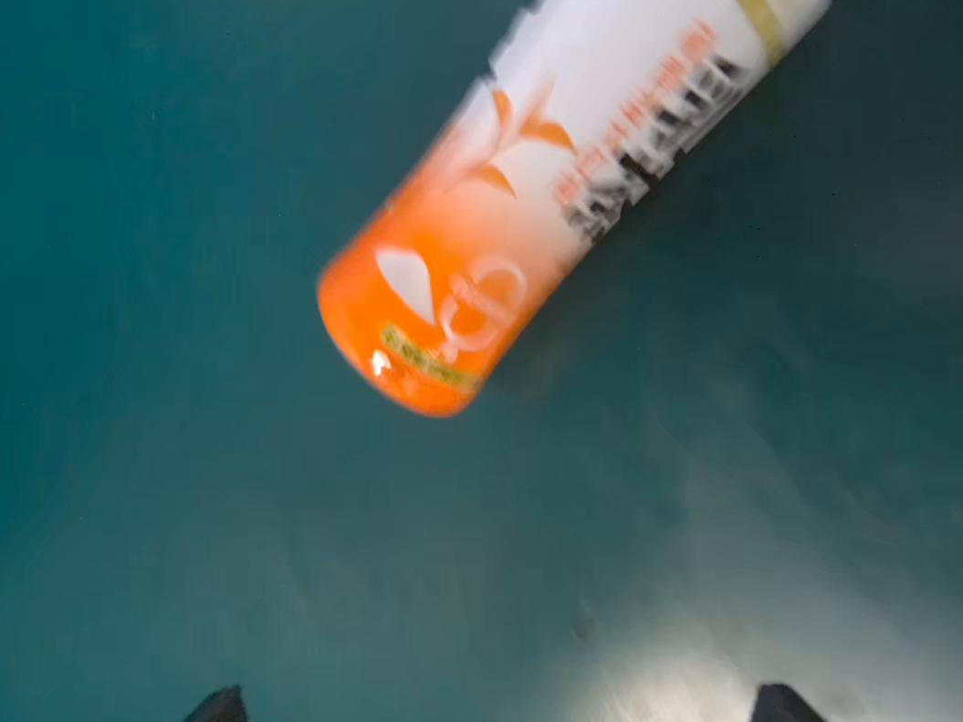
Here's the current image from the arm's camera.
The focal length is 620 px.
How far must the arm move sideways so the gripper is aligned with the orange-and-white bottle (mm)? 24 mm right
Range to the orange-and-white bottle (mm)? 150 mm
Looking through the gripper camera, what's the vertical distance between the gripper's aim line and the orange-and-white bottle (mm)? 66 mm up
